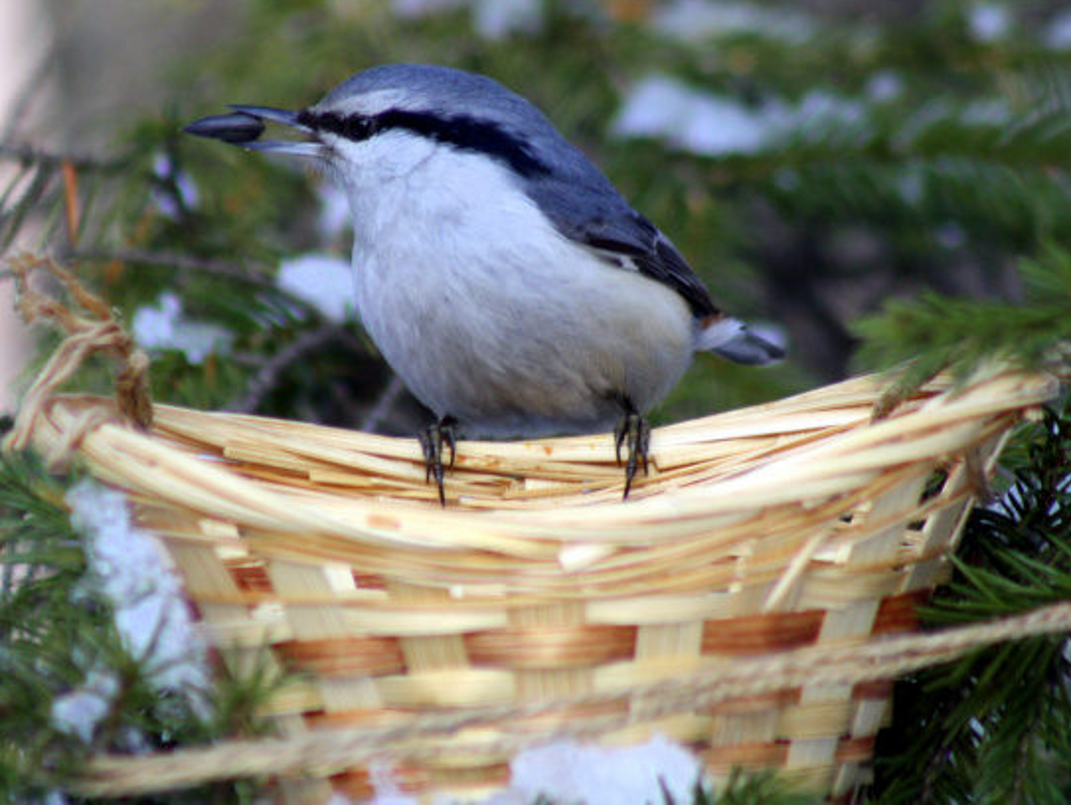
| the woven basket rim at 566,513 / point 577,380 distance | 0.119 m |
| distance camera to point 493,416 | 0.519 m |
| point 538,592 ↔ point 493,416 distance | 0.136 m |
